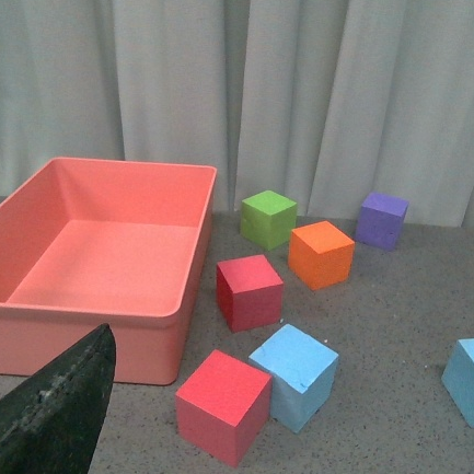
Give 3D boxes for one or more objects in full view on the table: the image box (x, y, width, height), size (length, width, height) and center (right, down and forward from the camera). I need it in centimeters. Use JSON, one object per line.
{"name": "pink cube", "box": [176, 350, 95, 117], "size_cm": [6.2, 5.9, 6.0], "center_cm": [-1.0, 15.1, 36.8]}
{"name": "light blue cube", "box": [250, 324, 88, 109], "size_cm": [6.3, 6.0, 6.1], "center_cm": [5.2, 13.5, 39.8]}

